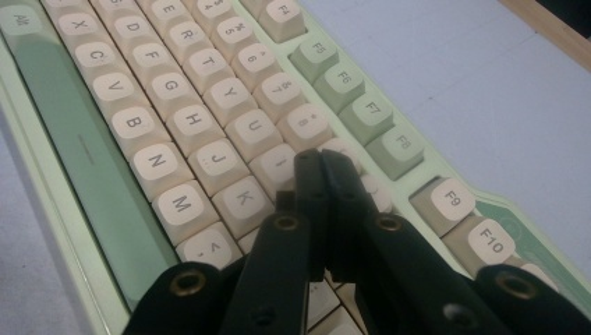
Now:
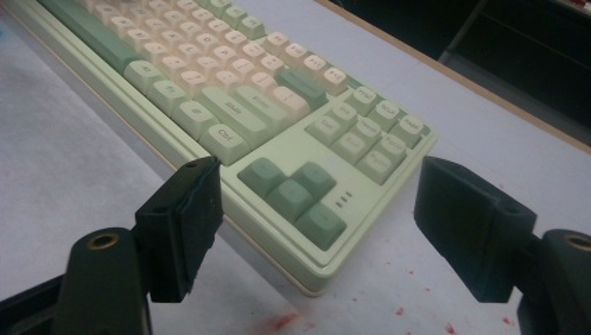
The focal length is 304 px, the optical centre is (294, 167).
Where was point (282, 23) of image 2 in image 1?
[430, 53]
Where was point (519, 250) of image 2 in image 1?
on the gripper
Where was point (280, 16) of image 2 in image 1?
[429, 36]
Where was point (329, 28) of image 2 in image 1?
[507, 60]
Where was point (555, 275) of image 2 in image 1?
on the gripper
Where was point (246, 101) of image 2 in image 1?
out of view
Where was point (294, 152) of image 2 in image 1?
out of view
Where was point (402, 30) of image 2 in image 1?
out of view
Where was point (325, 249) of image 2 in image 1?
out of view
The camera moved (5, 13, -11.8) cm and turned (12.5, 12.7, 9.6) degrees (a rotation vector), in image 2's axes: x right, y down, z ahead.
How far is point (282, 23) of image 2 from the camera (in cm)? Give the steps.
Same point in image 1: (430, 53)
Lens distortion: small
Without the rotation = (430, 53) rotated by (-12.5, -12.7, -9.6) degrees = (337, 115)
Disparity in y = 115 − 23 = 92 px
Pixels from centre = 115 − 167 = -52 px
Depth = (focal length × move down − pixels from centre × move ahead) / disparity = (304 × 13 − (-52) × (-11.8)) / 92 = (3952 − 613.6) / 92 = 3338.4 / 92 = 36.3 cm
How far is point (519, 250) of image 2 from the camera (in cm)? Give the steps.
Same point in image 1: it moves with the camera, so can't triangulate
Estimated depth ≈ 6.9 cm
